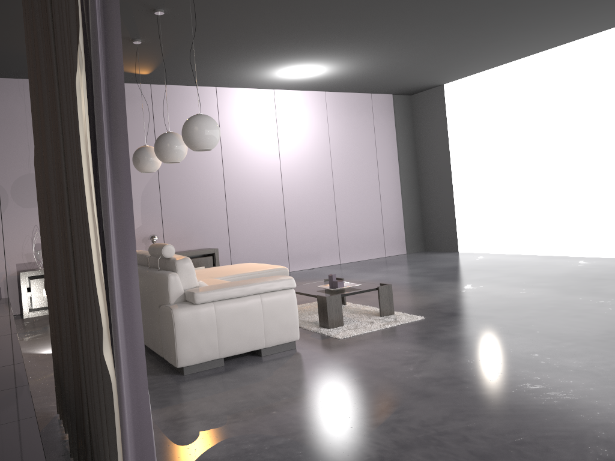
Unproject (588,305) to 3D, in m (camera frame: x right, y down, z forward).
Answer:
(2.37, 0.86, 4.48)

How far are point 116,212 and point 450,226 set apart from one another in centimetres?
840

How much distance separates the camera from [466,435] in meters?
2.28

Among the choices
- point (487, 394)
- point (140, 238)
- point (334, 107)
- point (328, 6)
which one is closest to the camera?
point (487, 394)

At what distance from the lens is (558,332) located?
3738mm

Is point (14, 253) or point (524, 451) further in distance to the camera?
point (14, 253)

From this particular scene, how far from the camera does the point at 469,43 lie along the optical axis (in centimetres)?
702

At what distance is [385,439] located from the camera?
7.57ft

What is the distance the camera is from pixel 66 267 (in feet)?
7.15

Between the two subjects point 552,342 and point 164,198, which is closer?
point 552,342

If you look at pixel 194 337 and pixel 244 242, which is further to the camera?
pixel 244 242

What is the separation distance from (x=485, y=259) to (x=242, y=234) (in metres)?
3.77

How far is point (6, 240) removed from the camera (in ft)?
21.9

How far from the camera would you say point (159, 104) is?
7.73 metres

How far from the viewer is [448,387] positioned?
2.87m

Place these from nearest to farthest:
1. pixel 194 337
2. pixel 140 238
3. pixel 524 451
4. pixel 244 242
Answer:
pixel 524 451 → pixel 194 337 → pixel 140 238 → pixel 244 242

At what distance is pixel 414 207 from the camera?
399 inches

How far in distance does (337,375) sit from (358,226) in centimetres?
627

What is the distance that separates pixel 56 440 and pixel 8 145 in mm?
5210

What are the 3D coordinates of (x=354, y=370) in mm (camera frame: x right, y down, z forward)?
(293, 1031, 3306)

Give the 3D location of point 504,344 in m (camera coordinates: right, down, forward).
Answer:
(1.32, 0.94, 3.56)

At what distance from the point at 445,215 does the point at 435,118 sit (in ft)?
5.83

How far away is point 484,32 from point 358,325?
420 cm
